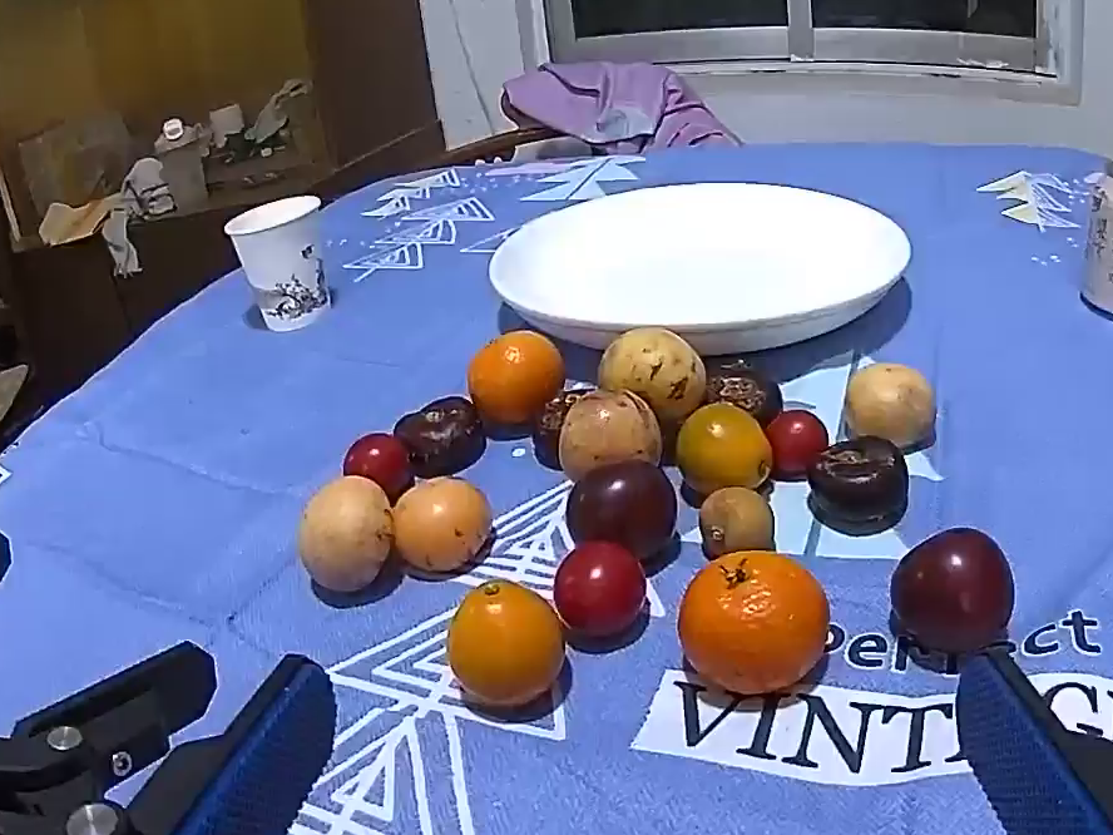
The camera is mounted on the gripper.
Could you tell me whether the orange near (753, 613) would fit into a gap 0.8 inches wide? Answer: no
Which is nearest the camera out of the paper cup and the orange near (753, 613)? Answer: the orange
